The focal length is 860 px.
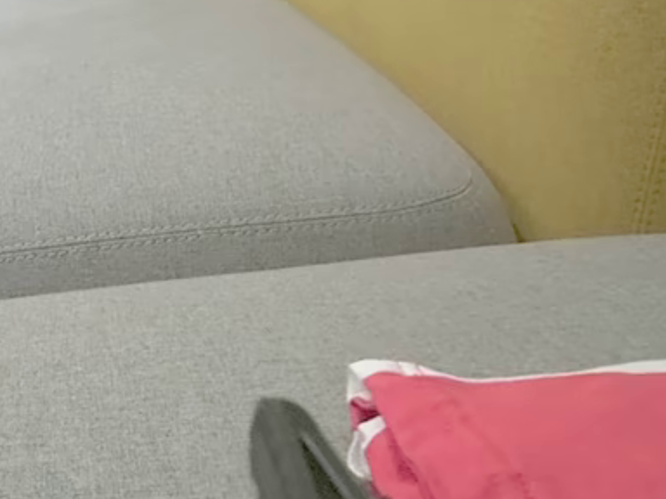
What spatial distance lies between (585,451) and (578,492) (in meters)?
0.017

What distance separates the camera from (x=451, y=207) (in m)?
0.573

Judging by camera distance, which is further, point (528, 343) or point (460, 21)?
point (460, 21)

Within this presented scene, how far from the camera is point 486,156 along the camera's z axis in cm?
66.6

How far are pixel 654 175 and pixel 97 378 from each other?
0.373m

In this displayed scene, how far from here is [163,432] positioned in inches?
10.04

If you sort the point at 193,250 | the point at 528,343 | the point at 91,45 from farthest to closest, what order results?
the point at 91,45
the point at 193,250
the point at 528,343

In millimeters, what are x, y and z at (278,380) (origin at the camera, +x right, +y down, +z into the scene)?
(-17, 43, 288)

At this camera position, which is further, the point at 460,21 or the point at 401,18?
the point at 401,18

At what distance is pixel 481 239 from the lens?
57.8cm

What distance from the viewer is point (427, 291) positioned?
36.5cm

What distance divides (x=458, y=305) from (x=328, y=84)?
393 millimetres

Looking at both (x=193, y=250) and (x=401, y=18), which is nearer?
(x=193, y=250)

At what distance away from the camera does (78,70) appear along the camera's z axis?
729 mm

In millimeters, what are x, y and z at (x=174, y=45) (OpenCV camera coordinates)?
(-143, -186, 799)

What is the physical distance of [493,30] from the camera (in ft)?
2.169

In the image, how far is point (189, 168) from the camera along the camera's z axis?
55.2cm

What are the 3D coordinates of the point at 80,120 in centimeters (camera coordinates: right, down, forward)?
(-17.8, -9.5, 60.9)

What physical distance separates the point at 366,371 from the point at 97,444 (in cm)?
8.0

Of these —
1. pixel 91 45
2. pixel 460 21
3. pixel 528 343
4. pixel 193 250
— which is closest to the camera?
pixel 528 343

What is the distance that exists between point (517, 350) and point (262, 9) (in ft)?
2.406

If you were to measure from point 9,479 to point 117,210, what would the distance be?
0.308 metres

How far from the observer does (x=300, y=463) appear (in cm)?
9.4
